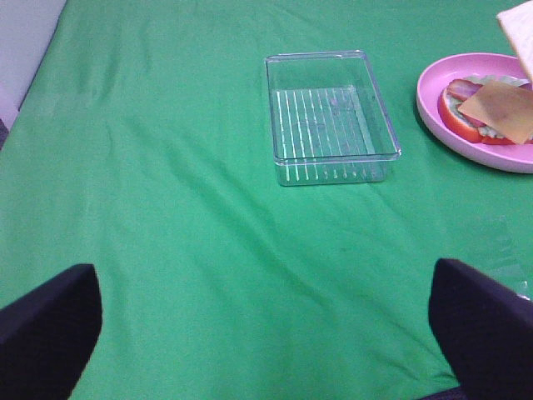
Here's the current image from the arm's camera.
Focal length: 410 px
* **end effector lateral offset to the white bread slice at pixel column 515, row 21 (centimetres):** right by 25.3
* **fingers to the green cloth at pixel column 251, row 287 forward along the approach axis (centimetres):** 22.2
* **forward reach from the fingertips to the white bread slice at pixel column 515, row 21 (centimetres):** 33.6
